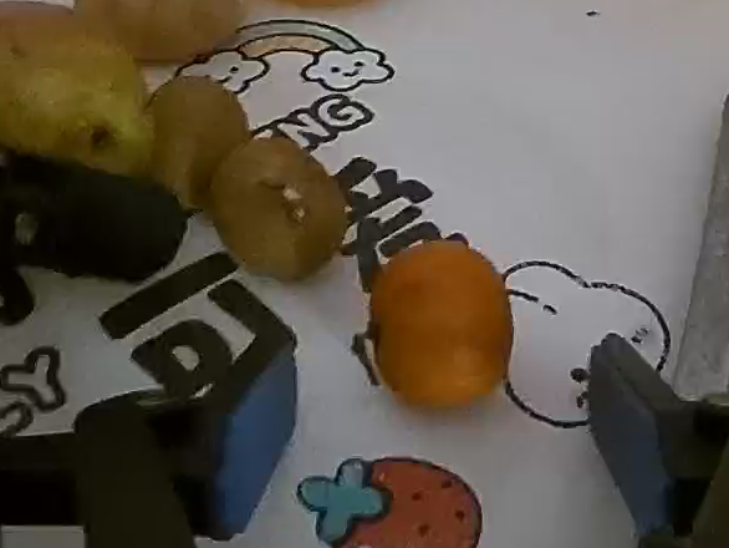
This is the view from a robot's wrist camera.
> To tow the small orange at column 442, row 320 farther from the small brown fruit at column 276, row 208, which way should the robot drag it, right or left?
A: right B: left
A
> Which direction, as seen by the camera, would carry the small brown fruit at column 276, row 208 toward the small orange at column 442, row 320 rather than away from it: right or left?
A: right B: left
A
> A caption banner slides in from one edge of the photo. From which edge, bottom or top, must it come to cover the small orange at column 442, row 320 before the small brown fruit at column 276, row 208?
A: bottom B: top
A
